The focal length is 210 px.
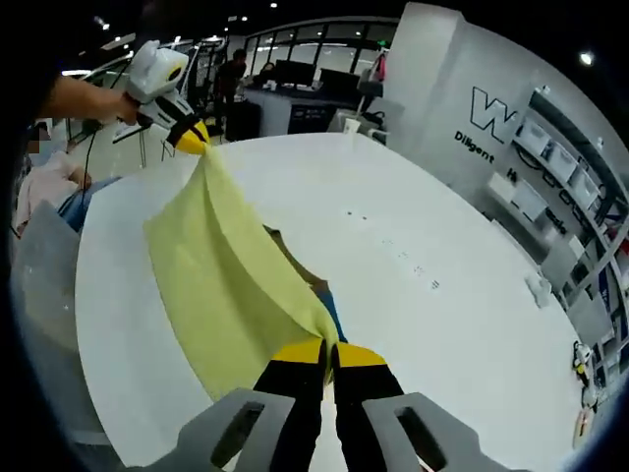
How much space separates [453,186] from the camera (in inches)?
80.77

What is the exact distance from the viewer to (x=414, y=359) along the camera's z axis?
9.58 inches

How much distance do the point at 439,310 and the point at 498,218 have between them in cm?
224.8

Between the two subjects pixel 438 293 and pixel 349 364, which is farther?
pixel 438 293

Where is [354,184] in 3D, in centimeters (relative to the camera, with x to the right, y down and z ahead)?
(7.6, -16.5, 53.6)

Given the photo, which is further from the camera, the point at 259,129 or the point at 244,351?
the point at 259,129

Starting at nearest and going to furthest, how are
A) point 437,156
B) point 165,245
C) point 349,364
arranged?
point 349,364 < point 165,245 < point 437,156

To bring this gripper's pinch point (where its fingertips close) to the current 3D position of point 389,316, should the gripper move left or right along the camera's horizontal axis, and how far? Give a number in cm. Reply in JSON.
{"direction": "right", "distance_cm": 8.3}

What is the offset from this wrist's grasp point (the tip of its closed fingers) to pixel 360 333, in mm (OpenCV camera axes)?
(34, 62, 131)

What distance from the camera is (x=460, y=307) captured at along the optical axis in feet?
1.070

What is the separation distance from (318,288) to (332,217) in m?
0.172

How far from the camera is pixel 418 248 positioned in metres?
0.414

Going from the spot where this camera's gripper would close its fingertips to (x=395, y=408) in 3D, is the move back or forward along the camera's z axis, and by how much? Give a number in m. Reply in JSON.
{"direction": "back", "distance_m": 0.079}

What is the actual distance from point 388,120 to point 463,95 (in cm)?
100.2

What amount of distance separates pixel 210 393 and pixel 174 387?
48mm

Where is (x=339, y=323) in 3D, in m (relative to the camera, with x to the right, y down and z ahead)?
(0.018, 0.102, 0.263)

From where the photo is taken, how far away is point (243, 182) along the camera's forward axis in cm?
43.2

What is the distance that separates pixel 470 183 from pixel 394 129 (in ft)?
3.515

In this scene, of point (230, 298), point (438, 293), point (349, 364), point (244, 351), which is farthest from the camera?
point (438, 293)

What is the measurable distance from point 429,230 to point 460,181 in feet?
6.884

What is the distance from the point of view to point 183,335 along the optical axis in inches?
7.58

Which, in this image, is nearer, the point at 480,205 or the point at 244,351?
the point at 244,351

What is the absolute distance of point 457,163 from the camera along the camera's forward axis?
1.910 metres

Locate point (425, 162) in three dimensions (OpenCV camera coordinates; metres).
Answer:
(1.203, -1.013, 2.183)

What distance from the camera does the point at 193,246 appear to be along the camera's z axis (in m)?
0.242

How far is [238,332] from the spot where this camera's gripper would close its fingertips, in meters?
0.142

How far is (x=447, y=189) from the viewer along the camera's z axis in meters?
0.741
